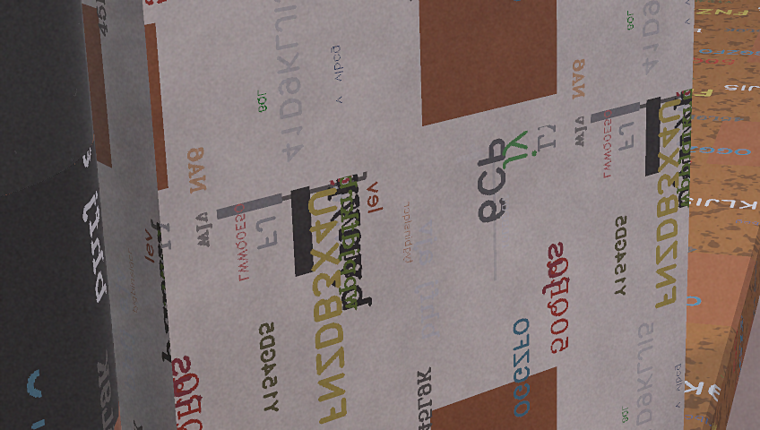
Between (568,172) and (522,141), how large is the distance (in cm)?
1.9

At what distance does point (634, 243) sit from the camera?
460mm

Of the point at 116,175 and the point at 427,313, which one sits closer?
the point at 116,175

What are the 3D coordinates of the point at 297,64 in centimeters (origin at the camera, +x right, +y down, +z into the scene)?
(-1.8, -3.3, 38.2)

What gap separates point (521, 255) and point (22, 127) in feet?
0.52

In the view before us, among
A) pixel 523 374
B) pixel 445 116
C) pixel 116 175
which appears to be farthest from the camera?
pixel 523 374

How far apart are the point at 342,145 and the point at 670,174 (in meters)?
0.11

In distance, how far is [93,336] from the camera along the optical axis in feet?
1.13

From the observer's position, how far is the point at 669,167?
46.0 cm

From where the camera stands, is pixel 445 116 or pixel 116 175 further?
pixel 445 116

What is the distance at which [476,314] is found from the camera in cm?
43.3

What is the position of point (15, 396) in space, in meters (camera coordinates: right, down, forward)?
(-0.068, 0.034, 0.327)

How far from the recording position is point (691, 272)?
27.12 inches

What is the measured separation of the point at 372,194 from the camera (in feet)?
1.32

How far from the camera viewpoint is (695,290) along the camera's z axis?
671mm

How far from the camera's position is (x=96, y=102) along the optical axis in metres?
0.38

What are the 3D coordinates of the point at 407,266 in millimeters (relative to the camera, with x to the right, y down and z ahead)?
(6, 12, 415)

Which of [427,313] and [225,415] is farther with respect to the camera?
[427,313]

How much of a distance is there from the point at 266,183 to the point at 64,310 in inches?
2.65

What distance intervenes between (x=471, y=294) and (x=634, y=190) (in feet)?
0.18

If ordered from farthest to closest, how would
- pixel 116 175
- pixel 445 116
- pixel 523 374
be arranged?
pixel 523 374 > pixel 445 116 > pixel 116 175

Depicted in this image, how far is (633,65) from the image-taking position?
0.44m

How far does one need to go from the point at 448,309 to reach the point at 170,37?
0.11m
